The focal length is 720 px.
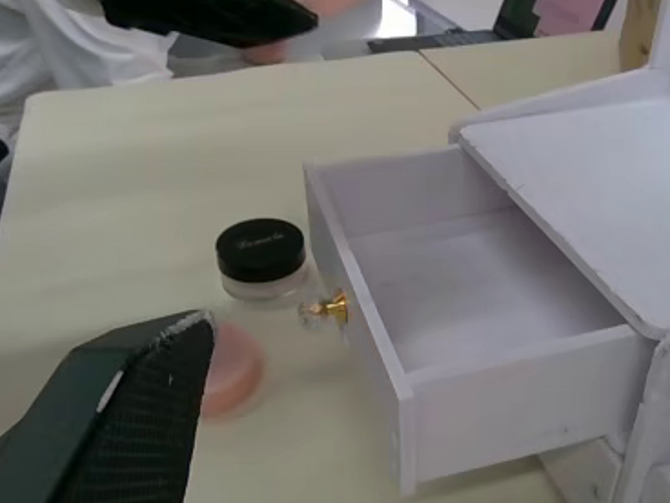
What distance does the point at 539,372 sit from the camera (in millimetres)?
224

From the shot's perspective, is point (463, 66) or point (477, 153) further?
point (463, 66)

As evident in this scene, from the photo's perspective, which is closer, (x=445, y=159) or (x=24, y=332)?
(x=445, y=159)

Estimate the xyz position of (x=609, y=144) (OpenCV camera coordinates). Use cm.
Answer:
(12.2, -4.8, 31.2)

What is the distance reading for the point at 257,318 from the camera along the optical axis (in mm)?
414

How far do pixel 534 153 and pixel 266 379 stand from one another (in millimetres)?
175

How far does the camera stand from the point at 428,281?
319 millimetres

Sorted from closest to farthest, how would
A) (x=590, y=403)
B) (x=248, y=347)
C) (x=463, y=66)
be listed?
(x=590, y=403), (x=248, y=347), (x=463, y=66)

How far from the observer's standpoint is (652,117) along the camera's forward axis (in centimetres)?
33.0

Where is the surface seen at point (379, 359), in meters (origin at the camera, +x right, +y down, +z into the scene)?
(0.014, 0.034, 0.227)

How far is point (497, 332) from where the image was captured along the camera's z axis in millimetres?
288

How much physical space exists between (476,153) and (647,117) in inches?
3.50

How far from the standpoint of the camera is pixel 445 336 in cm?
28.9

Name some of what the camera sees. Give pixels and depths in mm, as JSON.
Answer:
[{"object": "seated person", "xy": [10, 26], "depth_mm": 988}]

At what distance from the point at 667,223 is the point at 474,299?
0.284 feet

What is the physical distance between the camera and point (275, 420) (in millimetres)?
349

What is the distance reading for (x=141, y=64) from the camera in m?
0.951
